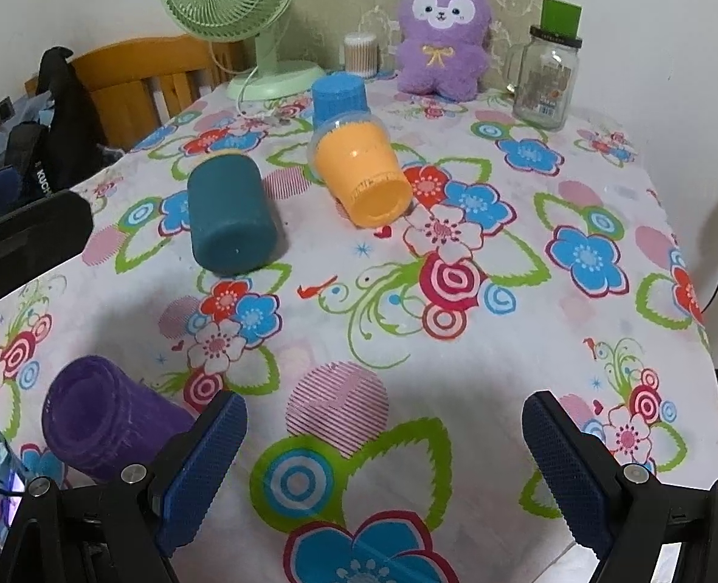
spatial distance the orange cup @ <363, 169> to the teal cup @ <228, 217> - 105 mm
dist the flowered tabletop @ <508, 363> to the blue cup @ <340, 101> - 275 mm
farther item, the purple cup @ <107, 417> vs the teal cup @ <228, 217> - the teal cup
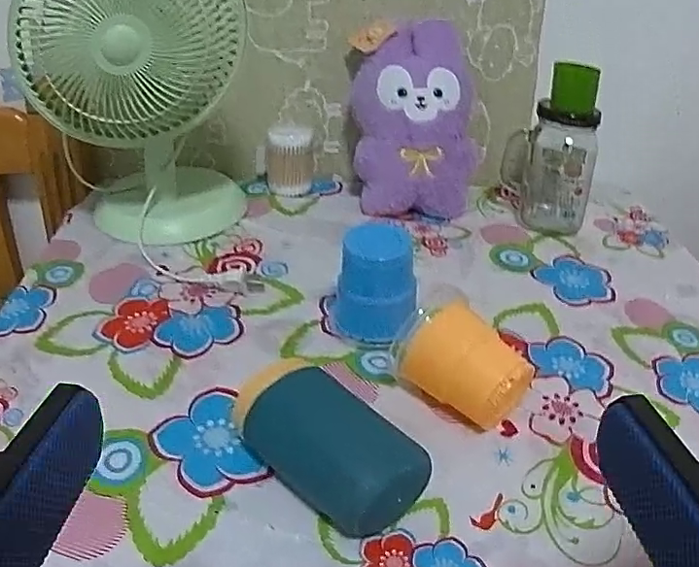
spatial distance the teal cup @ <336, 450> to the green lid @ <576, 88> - 455 mm
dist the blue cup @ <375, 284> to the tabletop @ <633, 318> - 253 mm
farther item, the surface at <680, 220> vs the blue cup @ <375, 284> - the surface at <680, 220>
